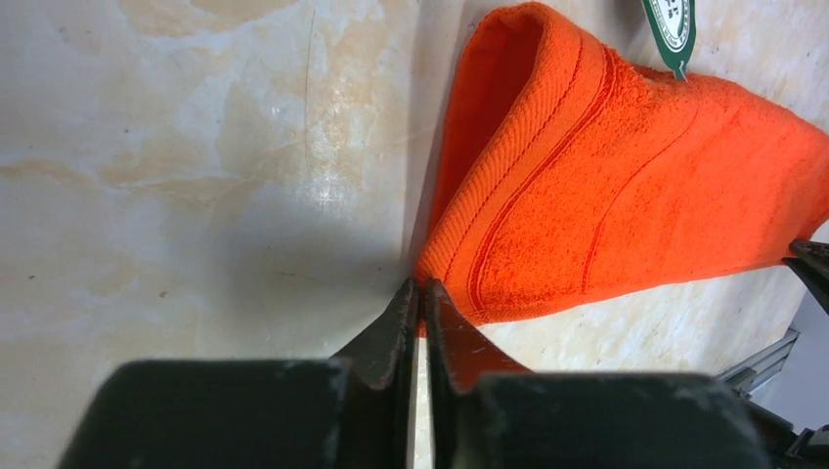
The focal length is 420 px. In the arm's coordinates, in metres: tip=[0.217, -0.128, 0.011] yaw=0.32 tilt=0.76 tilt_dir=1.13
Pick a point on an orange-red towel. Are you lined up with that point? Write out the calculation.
Orange-red towel: at (632, 181)
Going straight down, the gripper lands at: (418, 287)
Gap right in the image ≈ 0.121 m
Gap up in the image ≈ 0.024 m
Image right, in the arm's axes = (cos(yaw), sin(yaw)) = (cos(0.32), sin(0.32)) = (0.949, 0.315)
Image up, in the arm's axes = (-sin(yaw), cos(yaw)) = (-0.315, 0.949)
Move = gap right × image right + gap up × image up = 0.121 × (0.949, 0.315) + 0.024 × (-0.315, 0.949) = (0.107, 0.061) m
New position = tip + move = (0.217, -0.128) + (0.107, 0.061) = (0.324, -0.067) m
Length of the move = √(0.107² + 0.061²) = 0.123 m
Lined up (within 0.02 m)? 0.123 ≥ 0.02, so no
